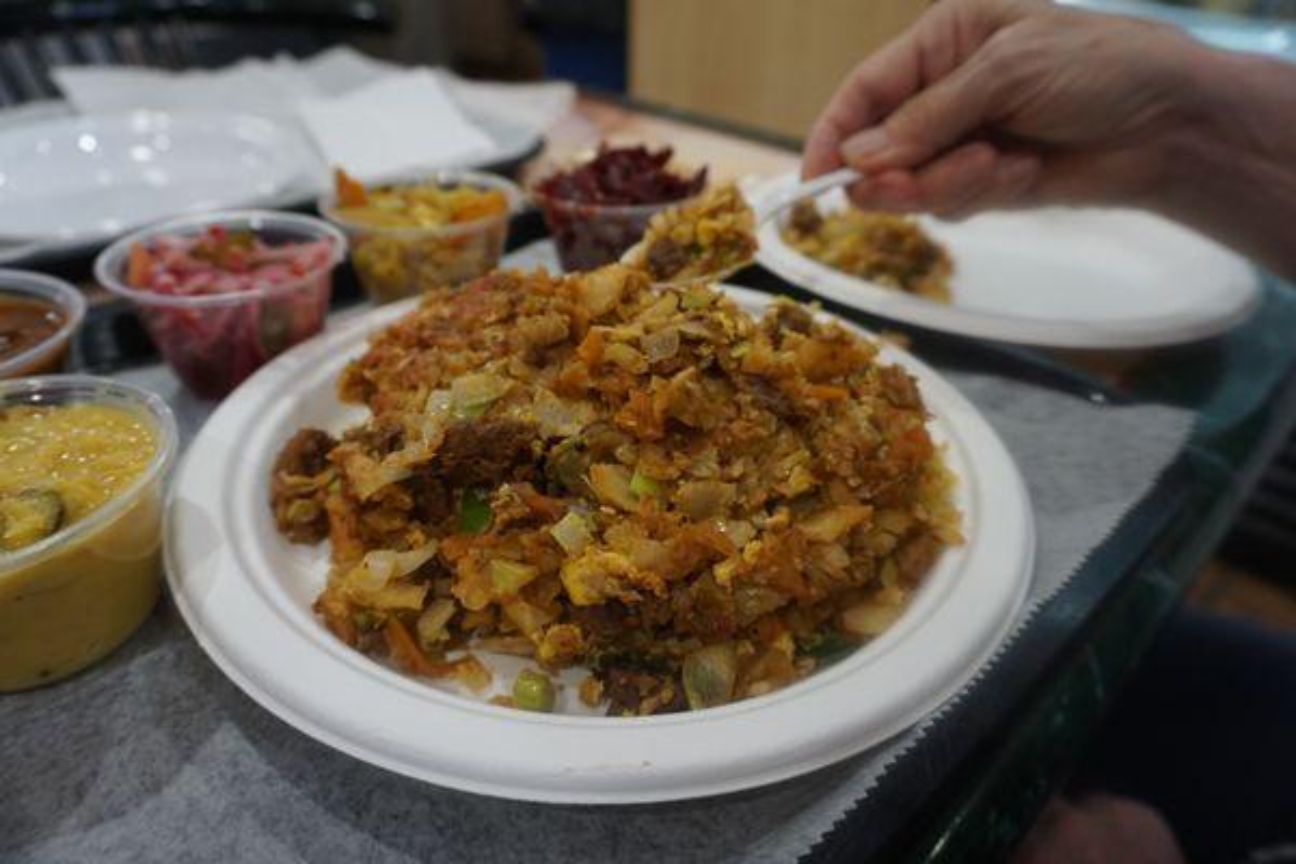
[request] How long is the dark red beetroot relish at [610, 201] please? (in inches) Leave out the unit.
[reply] 2.7
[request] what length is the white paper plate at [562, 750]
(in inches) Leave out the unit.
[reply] 7.9
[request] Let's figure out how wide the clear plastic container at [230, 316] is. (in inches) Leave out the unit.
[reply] 2.7
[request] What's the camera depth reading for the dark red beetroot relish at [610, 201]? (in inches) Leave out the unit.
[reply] 18.8
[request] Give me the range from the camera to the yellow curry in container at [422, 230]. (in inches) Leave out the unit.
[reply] 17.7
